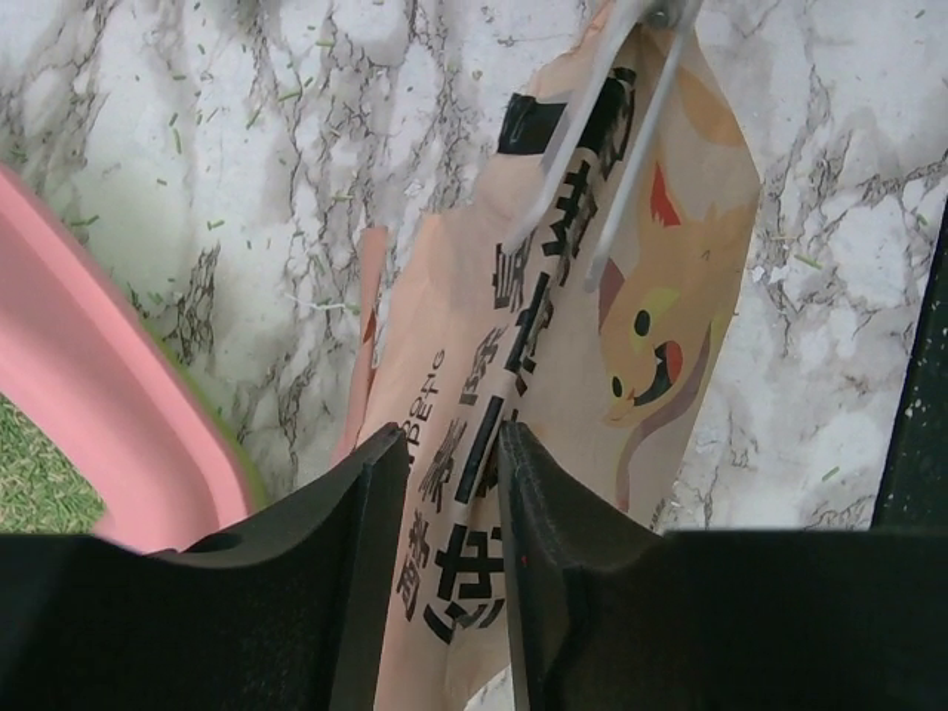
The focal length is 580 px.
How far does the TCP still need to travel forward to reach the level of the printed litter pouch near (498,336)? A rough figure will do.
0.02 m
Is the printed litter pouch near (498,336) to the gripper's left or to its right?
right
